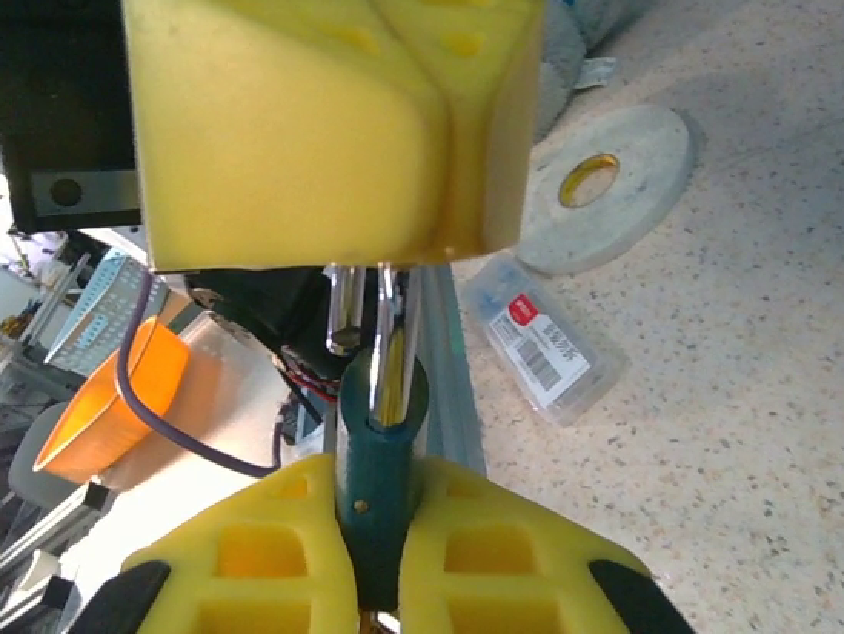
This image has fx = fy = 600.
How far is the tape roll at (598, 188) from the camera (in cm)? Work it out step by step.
Real size ≈ 11.9 cm
Opposite edges: (518, 255), (684, 123)
Size in the image = √((684 - 518)² + (255 - 123)²) = 212 px
Depth = focal length × real size / size in the image = 600 × 11.9 / 212 = 33.7 cm
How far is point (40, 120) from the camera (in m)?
0.11
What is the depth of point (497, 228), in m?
0.06
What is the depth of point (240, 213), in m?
0.06
